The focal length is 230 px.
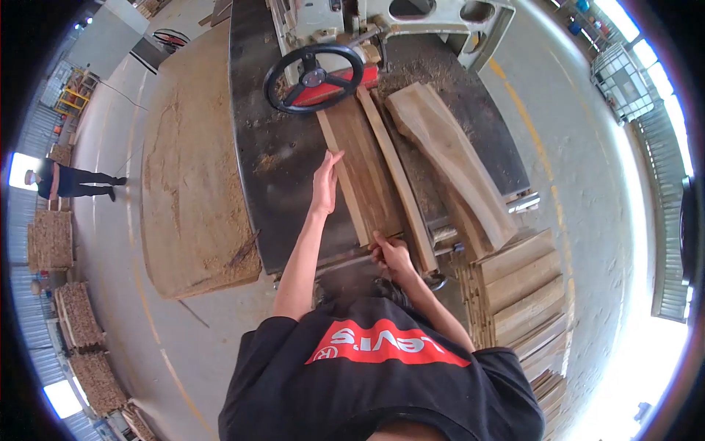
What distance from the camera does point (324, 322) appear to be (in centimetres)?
36.0

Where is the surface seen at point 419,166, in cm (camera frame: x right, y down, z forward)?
(18.4, -17.8, 58.3)

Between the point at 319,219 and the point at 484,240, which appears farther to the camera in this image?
the point at 484,240

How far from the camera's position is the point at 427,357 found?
0.247m

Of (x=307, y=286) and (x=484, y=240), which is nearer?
(x=307, y=286)

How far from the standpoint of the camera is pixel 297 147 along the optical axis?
607 mm

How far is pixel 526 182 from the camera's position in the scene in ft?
1.866

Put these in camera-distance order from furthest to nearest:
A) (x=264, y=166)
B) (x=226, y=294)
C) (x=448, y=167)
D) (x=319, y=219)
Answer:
(x=226, y=294) → (x=264, y=166) → (x=448, y=167) → (x=319, y=219)

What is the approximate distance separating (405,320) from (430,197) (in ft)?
1.137

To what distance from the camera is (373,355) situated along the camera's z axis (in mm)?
247

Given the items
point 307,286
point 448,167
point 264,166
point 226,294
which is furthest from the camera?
point 226,294

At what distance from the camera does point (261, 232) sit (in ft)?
1.990

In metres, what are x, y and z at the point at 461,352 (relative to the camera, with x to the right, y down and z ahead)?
(0.159, 0.177, 0.268)

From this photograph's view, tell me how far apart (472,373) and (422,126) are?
56.5 centimetres

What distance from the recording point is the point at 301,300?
1.344ft

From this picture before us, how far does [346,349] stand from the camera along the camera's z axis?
0.855 ft

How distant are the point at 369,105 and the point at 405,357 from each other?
575 millimetres

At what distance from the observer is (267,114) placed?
60.7 cm

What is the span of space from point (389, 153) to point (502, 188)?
367mm

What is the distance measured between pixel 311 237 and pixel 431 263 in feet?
0.945

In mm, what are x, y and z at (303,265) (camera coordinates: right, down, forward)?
(-99, 69, 450)

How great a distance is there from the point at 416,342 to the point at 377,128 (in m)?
0.499
